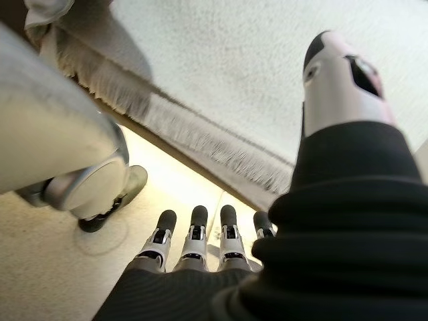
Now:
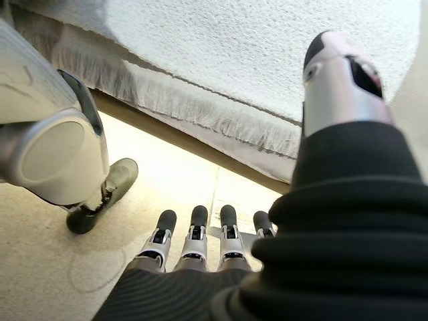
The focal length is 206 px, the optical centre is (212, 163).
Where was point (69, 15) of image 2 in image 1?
[112, 53]
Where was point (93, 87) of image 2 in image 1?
[123, 112]
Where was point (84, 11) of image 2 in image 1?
[126, 50]
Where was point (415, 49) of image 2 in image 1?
out of view
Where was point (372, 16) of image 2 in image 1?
[398, 87]
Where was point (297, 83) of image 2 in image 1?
hidden
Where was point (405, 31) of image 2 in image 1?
out of view
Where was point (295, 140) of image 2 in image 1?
hidden
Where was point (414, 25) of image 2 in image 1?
out of view
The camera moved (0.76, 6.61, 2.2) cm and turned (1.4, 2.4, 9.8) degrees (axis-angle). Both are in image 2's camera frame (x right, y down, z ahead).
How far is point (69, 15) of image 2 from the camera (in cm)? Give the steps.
Match in image 1: (112, 53)
Lens distortion: small
Corrected for the turn = (112, 53) rotated by (-1.4, -2.4, -9.8) degrees = (85, 76)
Shift in y = 76 - 15 = 61 px
Pixels from centre = 76 - 163 = -87 px
Depth = (focal length * move down - pixels from centre * move ahead) / shift = (206 * 6.61 - (-87) * 2.2) / 61 = (1361.66 - (-191.4)) / 61 = 1553.06 / 61 = 25.5 cm
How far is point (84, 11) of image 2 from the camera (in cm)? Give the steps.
Match in image 1: (126, 50)
Lens distortion: small
Corrected for the turn = (126, 50) rotated by (-1.4, -2.4, -9.8) degrees = (99, 71)
Shift in y = 71 - 11 = 60 px
Pixels from centre = 71 - 163 = -92 px
Depth = (focal length * move down - pixels from centre * move ahead) / shift = (206 * 6.61 - (-92) * 2.2) / 60 = (1361.66 - (-202.4)) / 60 = 1564.06 / 60 = 26.1 cm
